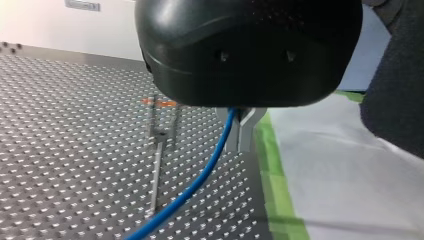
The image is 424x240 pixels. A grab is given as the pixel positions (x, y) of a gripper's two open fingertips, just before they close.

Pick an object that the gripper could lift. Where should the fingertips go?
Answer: [[134, 141], [170, 143]]

